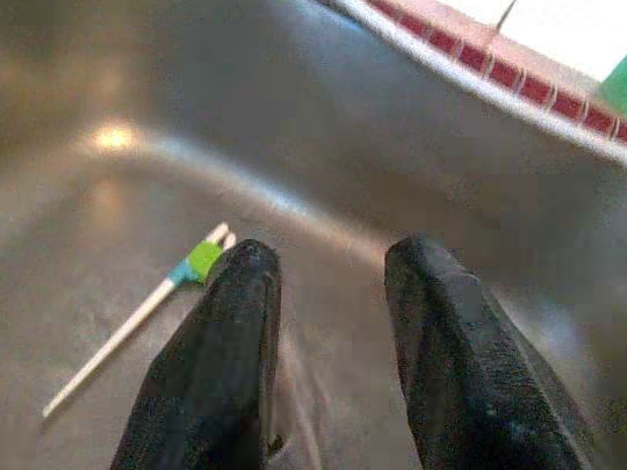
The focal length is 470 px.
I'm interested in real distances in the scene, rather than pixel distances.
the spot at column 213, row 204 → the spot at column 353, row 223 length:
0.099 m
farther-by the spot at column 353, row 223 vs the spot at column 256, row 1:
0.069 m
sensor-to-spot at column 213, row 204 distance:
0.323 m
the spot at column 186, row 108 depth:
0.307 m
the spot at column 238, row 282 depth estimate:
0.076 m
